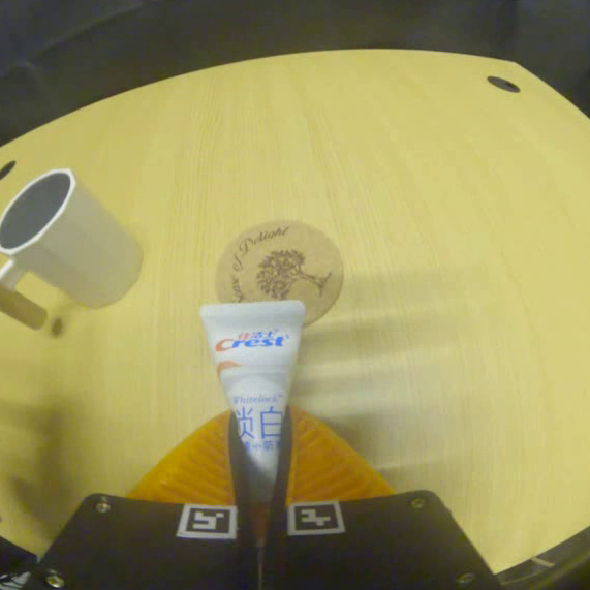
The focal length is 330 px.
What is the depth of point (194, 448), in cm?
10.8
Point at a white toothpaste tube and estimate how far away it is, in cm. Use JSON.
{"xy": [254, 329], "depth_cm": 15.0}
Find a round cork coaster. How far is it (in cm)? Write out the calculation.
Position in the image: (282, 265)
Opposite edges: (225, 252), (341, 283)
Size in pixels = sqrt((341 - 225)^2 + (283 - 252)^2) = 120 px
Real size ≈ 9.1 cm
Depth = focal length * real size / size in pixels = 330 * 9.1 / 120 = 25.0 cm
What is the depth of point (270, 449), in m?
0.120
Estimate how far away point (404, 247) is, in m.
0.229
